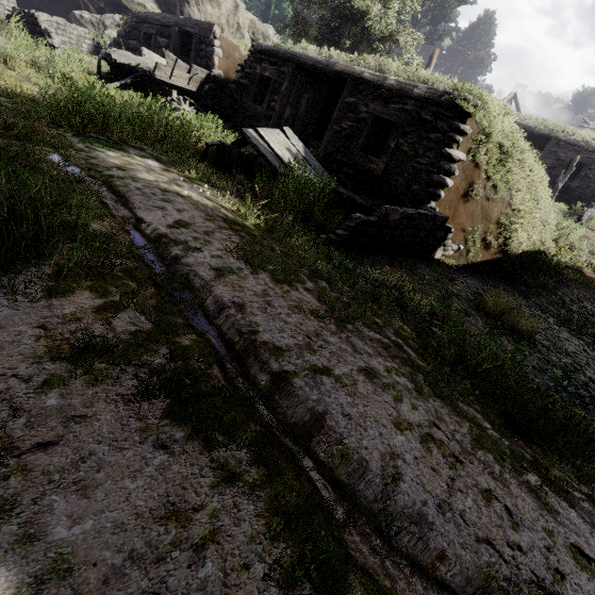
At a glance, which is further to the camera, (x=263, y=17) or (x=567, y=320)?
(x=263, y=17)

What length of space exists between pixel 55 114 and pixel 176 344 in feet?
16.4

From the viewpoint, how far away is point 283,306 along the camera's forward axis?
10.4 feet

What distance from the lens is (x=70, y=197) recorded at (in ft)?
10.9

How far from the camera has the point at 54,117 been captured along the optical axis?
529 cm

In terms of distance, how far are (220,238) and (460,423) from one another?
300cm

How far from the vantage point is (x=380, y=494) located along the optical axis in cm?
186

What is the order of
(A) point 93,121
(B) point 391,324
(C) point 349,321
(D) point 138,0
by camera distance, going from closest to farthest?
(C) point 349,321, (B) point 391,324, (A) point 93,121, (D) point 138,0

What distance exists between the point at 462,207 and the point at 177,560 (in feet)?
26.6

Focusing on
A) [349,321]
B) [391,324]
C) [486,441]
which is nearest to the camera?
[486,441]

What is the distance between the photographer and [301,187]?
638cm

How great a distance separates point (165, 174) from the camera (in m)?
5.09

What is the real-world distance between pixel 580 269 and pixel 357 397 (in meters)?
11.2

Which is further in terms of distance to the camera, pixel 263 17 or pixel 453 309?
pixel 263 17

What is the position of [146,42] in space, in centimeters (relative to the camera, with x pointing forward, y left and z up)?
(1522, 641, 1086)

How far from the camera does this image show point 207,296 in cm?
291

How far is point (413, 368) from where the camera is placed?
117 inches

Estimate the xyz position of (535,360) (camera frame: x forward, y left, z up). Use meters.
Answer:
(4.56, -3.33, -0.88)

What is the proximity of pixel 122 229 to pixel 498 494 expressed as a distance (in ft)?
12.3

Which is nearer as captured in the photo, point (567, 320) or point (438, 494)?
point (438, 494)

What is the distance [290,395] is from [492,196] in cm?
782

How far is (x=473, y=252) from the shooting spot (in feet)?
26.1

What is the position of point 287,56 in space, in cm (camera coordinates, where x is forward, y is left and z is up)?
(1053, 26, 723)
